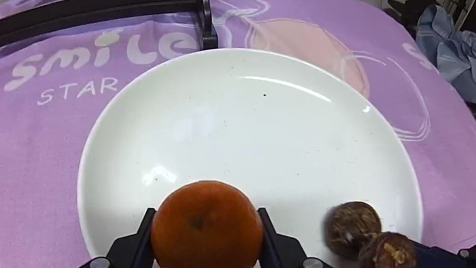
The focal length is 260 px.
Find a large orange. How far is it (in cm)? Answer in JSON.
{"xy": [207, 231], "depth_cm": 8.8}
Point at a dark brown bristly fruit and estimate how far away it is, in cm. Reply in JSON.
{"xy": [353, 223], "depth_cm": 14.6}
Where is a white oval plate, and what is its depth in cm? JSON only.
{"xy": [266, 124], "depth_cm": 22.3}
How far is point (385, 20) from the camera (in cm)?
38.4
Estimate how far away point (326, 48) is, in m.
0.290
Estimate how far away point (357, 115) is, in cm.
21.7
